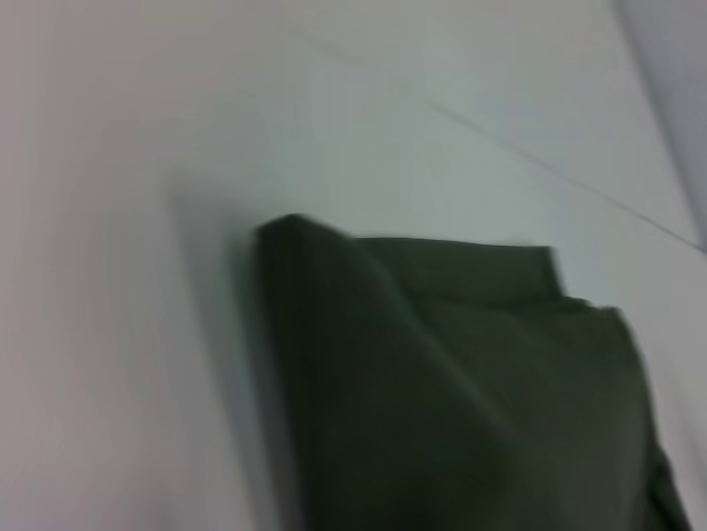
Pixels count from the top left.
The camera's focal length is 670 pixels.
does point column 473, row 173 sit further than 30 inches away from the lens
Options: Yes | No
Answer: No
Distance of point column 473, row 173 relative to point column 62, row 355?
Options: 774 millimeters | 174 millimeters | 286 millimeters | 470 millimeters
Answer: 286 millimeters
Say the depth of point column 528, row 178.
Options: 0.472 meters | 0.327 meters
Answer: 0.472 meters
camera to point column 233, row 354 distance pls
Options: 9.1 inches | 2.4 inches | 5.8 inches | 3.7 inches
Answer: 9.1 inches
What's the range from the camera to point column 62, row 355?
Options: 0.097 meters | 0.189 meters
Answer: 0.189 meters
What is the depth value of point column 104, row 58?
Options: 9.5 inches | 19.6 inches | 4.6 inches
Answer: 9.5 inches
